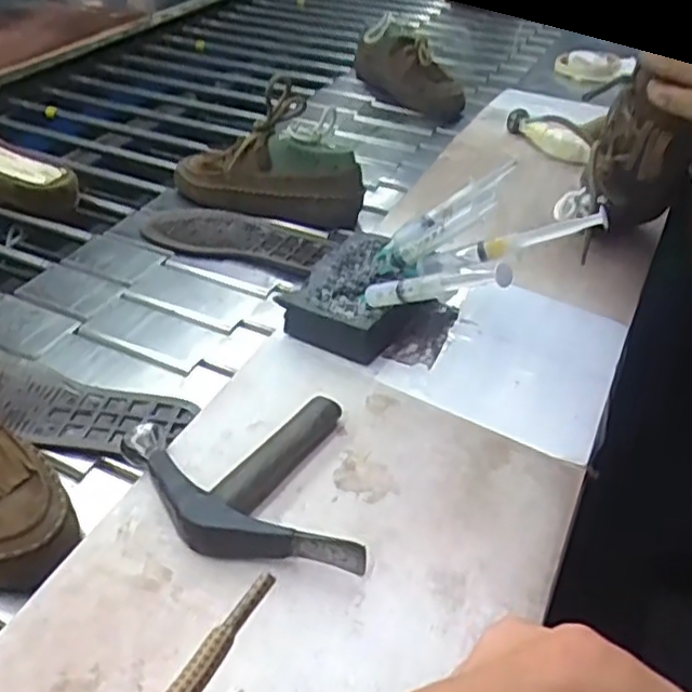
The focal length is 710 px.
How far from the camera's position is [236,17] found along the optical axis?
5.235 feet

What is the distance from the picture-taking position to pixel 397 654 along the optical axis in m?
0.363

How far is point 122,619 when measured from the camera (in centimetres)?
37.1

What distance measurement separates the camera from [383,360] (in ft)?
1.756

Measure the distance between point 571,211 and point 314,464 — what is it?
13.67 inches

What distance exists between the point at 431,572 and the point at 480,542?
0.038 metres

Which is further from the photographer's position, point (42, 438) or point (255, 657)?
point (42, 438)

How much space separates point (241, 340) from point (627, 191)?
35.5 centimetres

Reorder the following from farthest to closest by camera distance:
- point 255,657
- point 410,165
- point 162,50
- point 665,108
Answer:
point 162,50
point 410,165
point 665,108
point 255,657

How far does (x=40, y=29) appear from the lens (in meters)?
1.243

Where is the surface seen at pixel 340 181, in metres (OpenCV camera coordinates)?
(-0.006, -0.179, 0.773)

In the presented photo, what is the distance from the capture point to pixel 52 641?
0.360m

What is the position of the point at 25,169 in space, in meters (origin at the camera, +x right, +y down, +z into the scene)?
(-0.370, -0.204, 0.823)

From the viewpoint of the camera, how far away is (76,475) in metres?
0.522

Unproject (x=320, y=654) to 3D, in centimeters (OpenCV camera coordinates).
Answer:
(-1.3, 15.7, 36.2)

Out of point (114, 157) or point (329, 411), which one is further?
point (114, 157)

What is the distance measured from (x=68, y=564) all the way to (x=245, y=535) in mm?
102

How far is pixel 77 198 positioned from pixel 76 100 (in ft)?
1.332

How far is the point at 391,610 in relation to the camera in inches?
14.95

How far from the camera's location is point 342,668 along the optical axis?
1.171 ft

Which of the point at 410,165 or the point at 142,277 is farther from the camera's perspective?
the point at 410,165

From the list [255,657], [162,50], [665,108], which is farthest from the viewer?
[162,50]

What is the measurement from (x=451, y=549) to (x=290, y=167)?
0.503 meters
